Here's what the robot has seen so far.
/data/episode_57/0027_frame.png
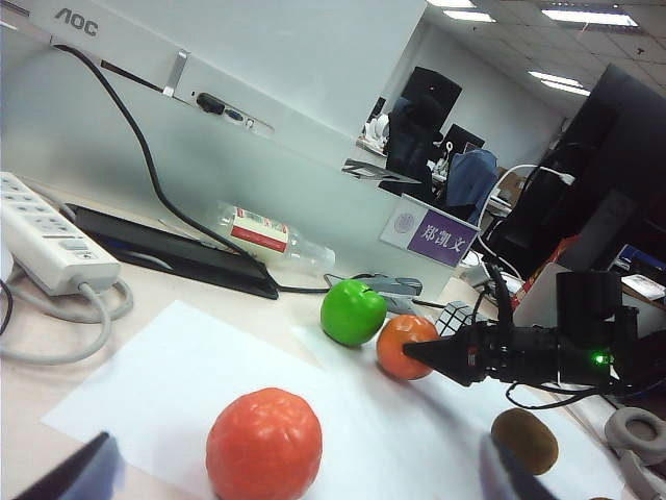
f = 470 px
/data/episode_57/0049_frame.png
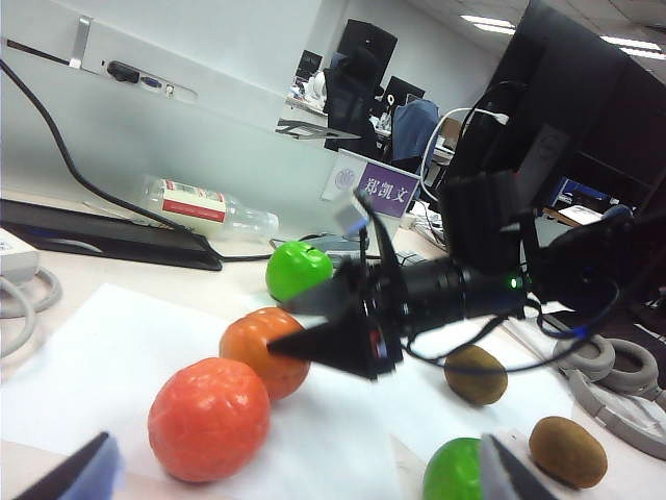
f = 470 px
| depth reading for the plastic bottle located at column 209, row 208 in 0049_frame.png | 640 millimeters |
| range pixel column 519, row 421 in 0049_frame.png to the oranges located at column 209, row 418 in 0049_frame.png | 392 millimeters |
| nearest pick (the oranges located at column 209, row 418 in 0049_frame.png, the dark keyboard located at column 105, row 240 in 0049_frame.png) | the oranges |
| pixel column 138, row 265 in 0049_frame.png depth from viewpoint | 536 millimeters |
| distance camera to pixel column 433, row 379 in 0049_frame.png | 552 millimeters |
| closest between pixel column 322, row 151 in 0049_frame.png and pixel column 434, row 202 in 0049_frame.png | pixel column 322, row 151 in 0049_frame.png |
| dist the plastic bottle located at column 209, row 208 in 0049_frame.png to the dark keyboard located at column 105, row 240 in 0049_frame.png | 143 millimeters |
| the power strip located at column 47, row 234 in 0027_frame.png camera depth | 421 millimeters |
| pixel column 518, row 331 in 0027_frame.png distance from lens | 502 millimeters |
